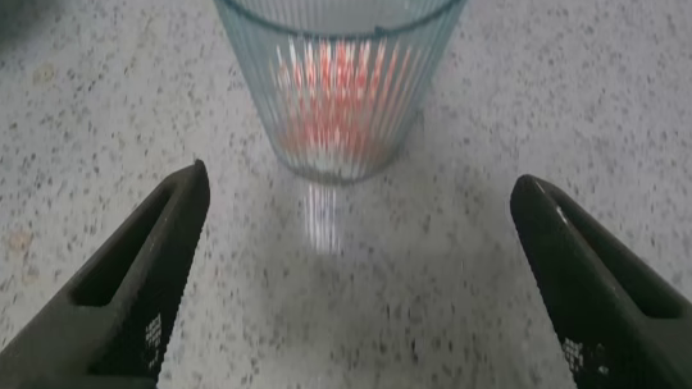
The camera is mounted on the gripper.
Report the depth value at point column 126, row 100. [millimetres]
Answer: 223 mm
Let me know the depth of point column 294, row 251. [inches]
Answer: 7.6 in
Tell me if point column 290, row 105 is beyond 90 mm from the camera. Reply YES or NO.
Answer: YES
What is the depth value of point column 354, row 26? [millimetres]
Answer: 241 mm
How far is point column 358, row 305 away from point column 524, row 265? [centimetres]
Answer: 8.0 cm
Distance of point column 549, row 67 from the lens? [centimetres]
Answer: 24.3 cm
